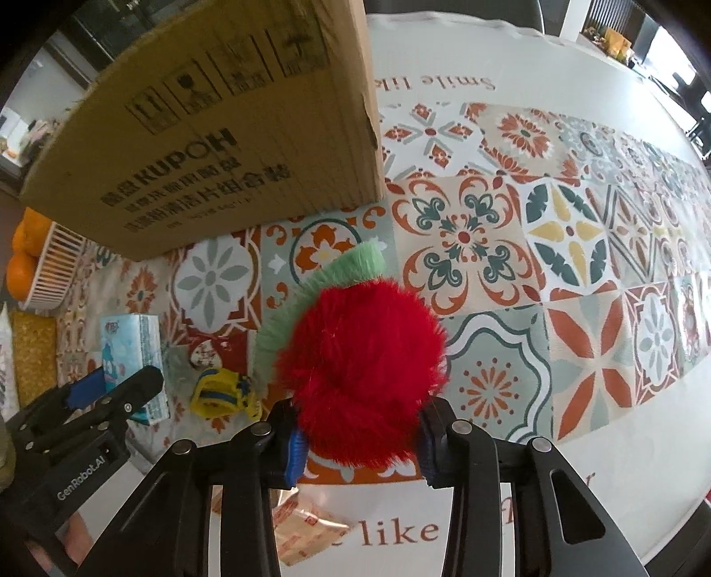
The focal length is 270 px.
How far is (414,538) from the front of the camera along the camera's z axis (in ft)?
0.440

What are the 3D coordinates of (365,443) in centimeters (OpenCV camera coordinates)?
(0.2, 4.6, 8.3)

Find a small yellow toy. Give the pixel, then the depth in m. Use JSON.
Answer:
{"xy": [224, 393], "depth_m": 0.139}

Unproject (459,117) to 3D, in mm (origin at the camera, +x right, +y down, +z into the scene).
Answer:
(87, -165, 187)

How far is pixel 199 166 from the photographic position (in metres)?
0.107

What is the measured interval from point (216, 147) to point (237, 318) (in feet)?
0.381

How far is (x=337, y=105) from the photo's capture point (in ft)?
0.288

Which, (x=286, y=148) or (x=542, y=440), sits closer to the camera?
(x=542, y=440)

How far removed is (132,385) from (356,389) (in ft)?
0.416

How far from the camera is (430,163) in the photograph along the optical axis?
7.12 inches

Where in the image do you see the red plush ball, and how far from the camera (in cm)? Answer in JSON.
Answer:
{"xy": [362, 377], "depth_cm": 8.7}

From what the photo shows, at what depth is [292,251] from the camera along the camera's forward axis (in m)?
0.181

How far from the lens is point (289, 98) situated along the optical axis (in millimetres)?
80

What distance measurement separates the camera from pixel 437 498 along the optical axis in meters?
0.139

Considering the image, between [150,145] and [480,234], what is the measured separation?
0.647 feet

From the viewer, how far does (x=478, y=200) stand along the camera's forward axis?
171 mm

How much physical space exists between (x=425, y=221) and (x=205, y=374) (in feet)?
0.547

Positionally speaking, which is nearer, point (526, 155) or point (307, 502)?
point (307, 502)

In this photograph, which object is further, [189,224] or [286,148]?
[189,224]

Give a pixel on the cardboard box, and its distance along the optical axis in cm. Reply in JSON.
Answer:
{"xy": [213, 133], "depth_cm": 8.8}
